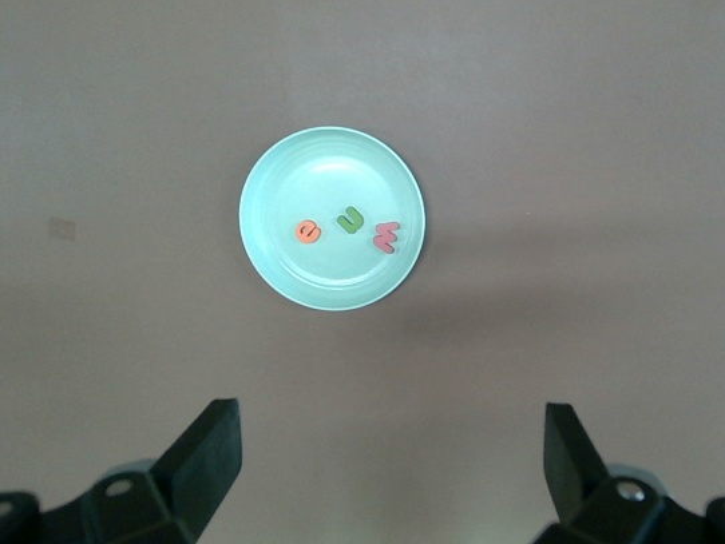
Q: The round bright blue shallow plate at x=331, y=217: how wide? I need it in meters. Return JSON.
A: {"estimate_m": 0.198}
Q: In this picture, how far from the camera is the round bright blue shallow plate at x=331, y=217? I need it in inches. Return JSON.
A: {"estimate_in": 22.5}
